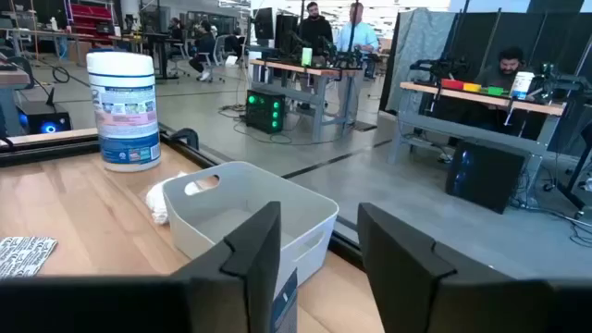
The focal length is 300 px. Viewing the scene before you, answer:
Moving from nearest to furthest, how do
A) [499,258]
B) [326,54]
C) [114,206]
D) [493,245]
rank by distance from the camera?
[114,206]
[499,258]
[493,245]
[326,54]

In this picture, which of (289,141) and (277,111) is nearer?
(289,141)

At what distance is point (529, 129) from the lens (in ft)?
8.102

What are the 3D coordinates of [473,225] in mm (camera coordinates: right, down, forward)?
(1311, 439, 2192)

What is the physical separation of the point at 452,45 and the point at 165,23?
183.08 inches

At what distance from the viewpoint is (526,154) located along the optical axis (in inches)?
90.09

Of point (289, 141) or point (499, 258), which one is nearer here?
point (499, 258)

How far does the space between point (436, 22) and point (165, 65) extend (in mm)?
4502

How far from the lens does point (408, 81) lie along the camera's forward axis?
2994 mm

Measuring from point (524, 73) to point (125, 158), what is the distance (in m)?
2.897

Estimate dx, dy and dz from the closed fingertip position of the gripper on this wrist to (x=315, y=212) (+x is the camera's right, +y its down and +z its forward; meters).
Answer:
(0.017, 0.042, 0.282)

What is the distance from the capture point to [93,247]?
1.227 ft

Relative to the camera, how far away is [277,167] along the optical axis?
285.5 cm

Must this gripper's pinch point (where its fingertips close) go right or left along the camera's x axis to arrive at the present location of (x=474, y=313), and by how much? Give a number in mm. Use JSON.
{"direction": "right", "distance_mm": 19}

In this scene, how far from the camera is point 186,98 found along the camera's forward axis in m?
5.114

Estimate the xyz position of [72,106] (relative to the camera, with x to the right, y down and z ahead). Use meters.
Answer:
(-2.565, -0.676, 3.438)

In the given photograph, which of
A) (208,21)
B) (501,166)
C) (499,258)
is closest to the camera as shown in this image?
(499,258)

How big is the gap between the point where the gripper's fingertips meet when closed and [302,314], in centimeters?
24.4

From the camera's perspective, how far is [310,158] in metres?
3.163

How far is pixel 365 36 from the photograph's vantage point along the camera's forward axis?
379.0 cm

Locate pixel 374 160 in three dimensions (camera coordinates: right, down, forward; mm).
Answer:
(864, -54, 3272)

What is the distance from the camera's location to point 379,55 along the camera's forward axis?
14.514ft

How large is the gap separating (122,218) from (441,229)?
213.4 centimetres

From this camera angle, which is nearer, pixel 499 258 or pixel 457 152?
pixel 499 258

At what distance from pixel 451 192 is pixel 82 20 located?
6209 millimetres

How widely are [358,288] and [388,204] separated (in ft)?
7.012

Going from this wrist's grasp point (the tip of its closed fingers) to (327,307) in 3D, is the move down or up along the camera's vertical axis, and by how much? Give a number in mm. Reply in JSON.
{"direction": "down", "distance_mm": 135}
